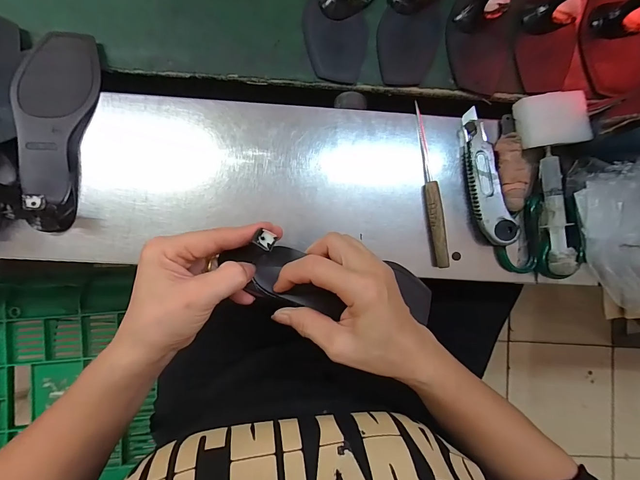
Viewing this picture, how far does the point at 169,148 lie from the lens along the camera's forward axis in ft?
1.248

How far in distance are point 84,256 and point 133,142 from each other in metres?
0.143

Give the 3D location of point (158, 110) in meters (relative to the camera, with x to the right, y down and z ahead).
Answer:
(-0.189, -0.151, 0.382)

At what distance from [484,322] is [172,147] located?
0.489 meters

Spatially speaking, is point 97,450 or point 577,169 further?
point 577,169

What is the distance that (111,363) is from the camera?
23.4 centimetres

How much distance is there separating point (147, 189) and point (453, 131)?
1.212ft

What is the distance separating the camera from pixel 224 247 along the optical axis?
9.97 inches

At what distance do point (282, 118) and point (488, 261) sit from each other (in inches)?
12.04

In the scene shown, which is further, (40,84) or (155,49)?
(155,49)

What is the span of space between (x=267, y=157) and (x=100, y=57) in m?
0.241

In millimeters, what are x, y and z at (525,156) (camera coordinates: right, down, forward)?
(253, -103, 403)

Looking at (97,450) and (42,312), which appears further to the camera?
(42,312)

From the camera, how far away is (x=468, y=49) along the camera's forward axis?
1.389 ft

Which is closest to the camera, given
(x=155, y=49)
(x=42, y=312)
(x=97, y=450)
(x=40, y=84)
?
(x=97, y=450)

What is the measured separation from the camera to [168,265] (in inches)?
9.28

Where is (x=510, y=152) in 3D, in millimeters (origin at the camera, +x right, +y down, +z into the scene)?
(225, -103, 386)

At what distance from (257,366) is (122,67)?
40.3 cm

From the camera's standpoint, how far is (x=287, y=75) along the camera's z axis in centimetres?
41.0

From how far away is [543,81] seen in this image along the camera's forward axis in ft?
1.440

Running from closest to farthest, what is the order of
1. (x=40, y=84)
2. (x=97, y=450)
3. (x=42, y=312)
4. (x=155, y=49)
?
(x=97, y=450) < (x=40, y=84) < (x=155, y=49) < (x=42, y=312)

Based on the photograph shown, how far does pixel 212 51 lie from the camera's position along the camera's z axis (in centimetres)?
40.9

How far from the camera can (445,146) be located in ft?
1.304
